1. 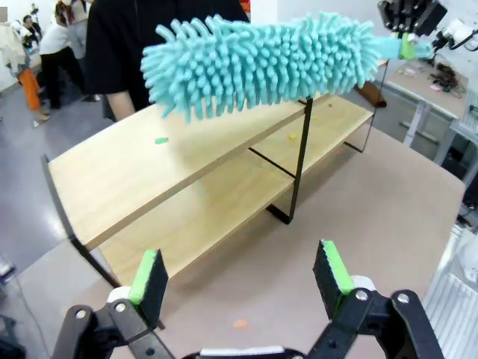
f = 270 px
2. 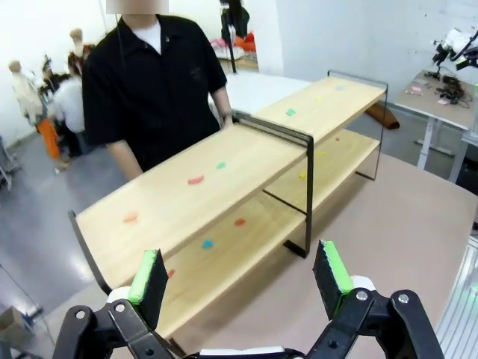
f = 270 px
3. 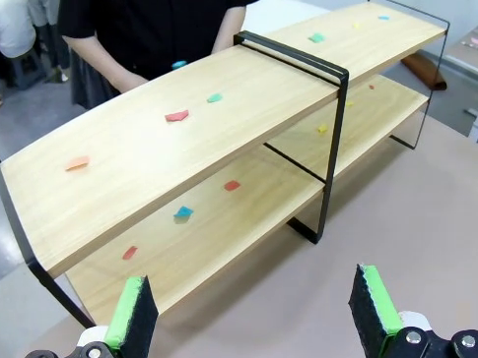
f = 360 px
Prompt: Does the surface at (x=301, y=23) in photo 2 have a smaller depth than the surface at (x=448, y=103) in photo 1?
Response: no

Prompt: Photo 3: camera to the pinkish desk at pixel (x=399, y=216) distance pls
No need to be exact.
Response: about 2ft

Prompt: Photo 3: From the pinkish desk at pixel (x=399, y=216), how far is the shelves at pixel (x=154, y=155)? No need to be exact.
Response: about 2ft

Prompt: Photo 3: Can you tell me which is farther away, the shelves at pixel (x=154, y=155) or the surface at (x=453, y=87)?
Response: the surface at (x=453, y=87)

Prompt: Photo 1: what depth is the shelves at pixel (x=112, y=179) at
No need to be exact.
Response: about 1ft

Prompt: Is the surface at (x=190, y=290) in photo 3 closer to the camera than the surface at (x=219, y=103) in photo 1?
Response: no

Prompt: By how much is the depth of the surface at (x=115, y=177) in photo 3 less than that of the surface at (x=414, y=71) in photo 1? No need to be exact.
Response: 4ft

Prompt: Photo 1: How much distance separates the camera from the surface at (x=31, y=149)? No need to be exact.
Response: about 8ft

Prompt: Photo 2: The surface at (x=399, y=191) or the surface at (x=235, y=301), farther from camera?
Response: the surface at (x=399, y=191)

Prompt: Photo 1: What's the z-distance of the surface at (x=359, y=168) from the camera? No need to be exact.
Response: about 3ft

